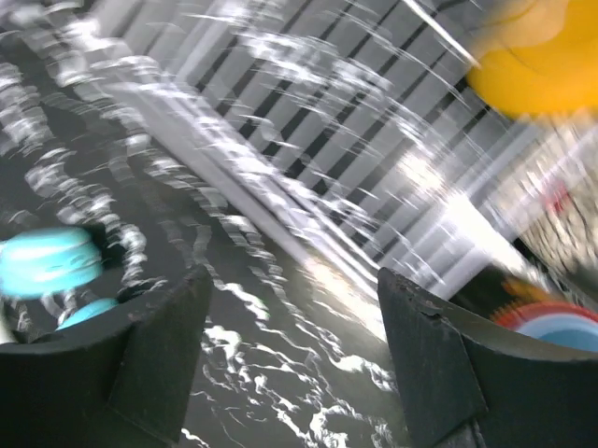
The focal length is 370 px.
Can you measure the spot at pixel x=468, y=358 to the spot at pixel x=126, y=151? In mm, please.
395
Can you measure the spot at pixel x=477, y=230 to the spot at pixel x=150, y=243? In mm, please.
338
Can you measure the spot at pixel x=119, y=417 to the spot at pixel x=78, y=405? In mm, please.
16
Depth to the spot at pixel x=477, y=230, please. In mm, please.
352
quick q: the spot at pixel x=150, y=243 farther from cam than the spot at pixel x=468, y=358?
Yes
